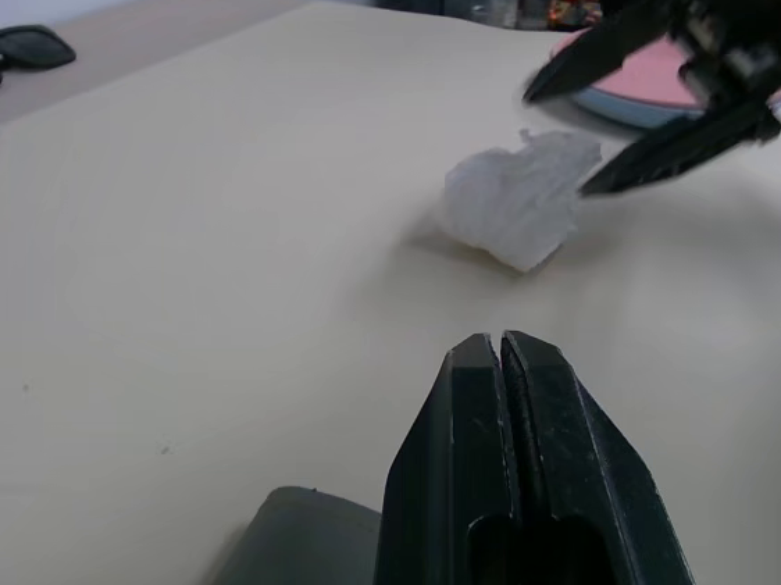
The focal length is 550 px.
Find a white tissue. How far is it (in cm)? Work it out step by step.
Pixel: (507, 204)
Edges: (457, 164), (574, 210)
Size in pixels = √((574 − 457)² + (210 − 164)²) = 126 px
Real size ≈ 6.4 cm
Distance from the camera = focal length × real size / size in pixels = 550 × 6.4 / 126 = 27.9 cm
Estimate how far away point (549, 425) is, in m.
0.067
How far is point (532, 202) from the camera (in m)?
0.273
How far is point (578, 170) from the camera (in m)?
0.271
